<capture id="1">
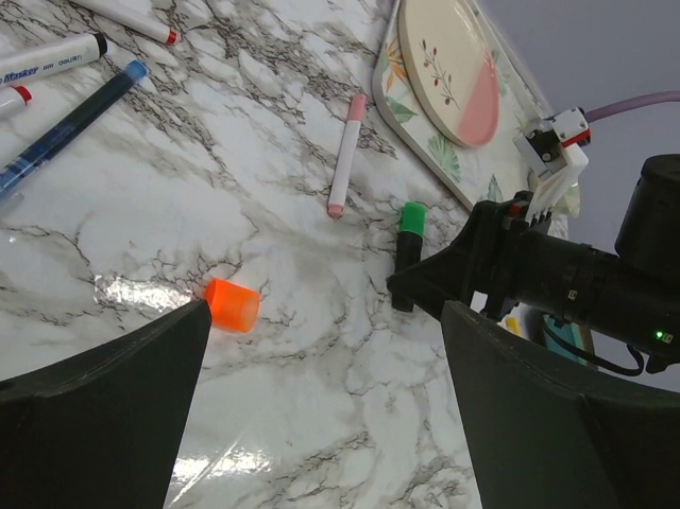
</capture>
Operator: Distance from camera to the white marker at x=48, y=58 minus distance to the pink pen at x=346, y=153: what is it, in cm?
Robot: around -14.9 centimetres
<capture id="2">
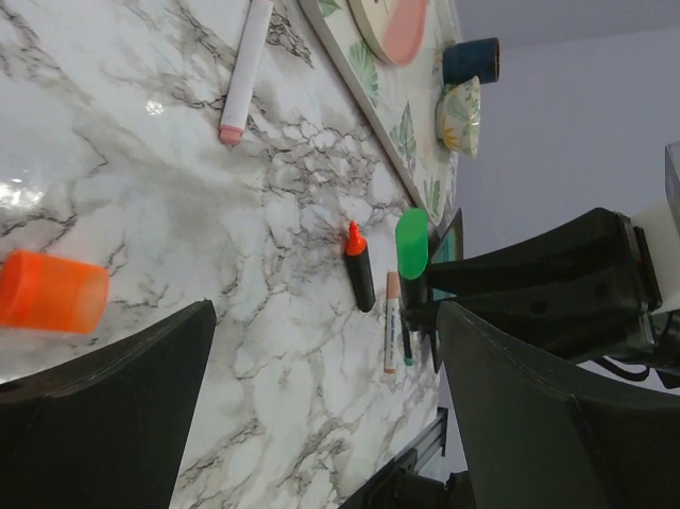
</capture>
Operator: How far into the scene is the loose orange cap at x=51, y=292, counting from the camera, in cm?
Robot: around 14.3 centimetres
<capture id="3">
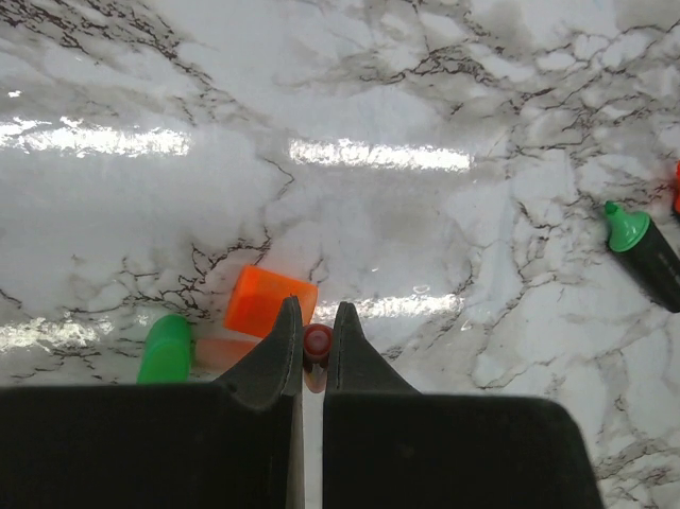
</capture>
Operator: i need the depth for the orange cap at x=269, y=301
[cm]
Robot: around 16.0 centimetres
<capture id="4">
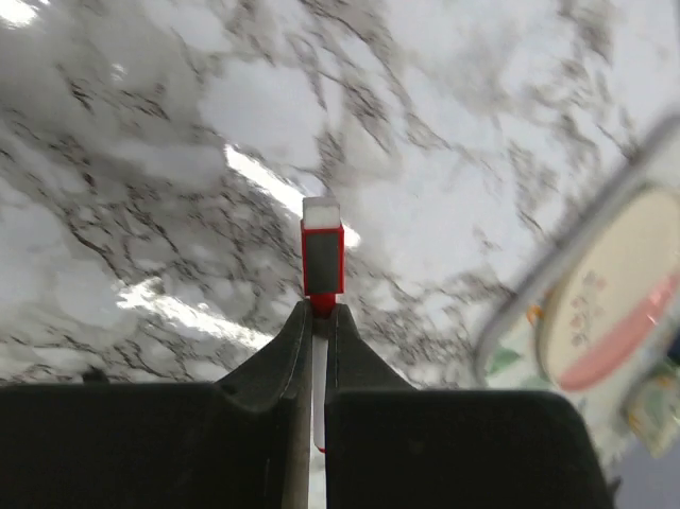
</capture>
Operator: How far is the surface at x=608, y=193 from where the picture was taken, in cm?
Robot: around 33.3 centimetres
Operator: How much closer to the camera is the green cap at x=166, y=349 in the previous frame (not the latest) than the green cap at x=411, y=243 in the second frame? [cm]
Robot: 8.8 centimetres
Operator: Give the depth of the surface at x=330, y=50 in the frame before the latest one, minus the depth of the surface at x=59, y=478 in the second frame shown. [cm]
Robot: 9.5 centimetres
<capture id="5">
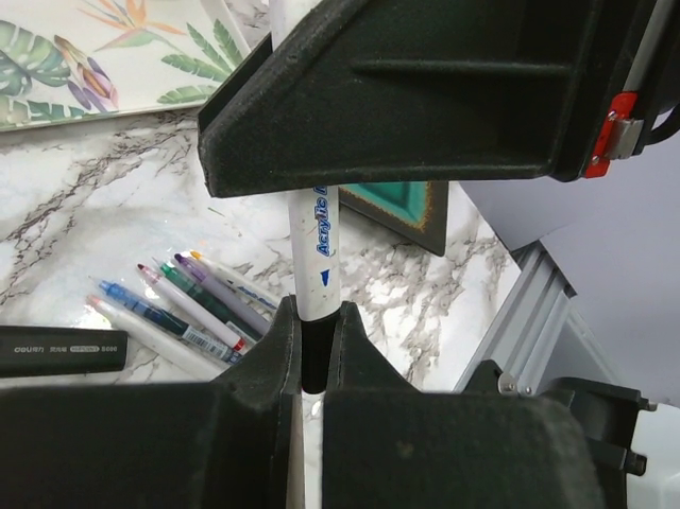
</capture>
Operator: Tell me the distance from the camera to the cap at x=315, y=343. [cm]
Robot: around 12.2 centimetres
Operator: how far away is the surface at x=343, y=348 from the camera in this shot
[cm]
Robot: around 10.0 centimetres
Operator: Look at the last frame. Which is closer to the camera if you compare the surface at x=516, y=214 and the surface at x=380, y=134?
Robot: the surface at x=380, y=134
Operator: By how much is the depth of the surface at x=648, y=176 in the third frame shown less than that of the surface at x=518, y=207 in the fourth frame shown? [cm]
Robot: 4.5 centimetres
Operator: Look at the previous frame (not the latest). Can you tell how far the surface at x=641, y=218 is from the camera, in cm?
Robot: around 35.3 centimetres
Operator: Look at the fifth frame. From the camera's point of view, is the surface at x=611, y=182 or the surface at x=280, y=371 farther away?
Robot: the surface at x=611, y=182
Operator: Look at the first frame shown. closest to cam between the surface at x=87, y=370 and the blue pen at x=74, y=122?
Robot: the surface at x=87, y=370
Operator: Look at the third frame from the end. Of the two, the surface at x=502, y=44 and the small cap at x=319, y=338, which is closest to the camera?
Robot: the small cap at x=319, y=338
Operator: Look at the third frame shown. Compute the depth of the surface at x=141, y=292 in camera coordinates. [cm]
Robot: around 15.6 centimetres
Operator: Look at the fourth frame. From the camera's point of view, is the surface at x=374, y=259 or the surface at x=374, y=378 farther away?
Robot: the surface at x=374, y=259
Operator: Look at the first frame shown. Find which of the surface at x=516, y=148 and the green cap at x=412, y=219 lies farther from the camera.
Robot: the surface at x=516, y=148
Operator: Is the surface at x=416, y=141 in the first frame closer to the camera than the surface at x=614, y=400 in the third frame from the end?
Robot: no
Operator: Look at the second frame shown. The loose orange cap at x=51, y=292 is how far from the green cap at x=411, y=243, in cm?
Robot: around 16.0 centimetres
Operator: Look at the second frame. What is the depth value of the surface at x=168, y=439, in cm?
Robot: around 11.2 centimetres
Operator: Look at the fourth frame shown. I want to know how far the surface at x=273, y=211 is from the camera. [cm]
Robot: around 19.2 centimetres
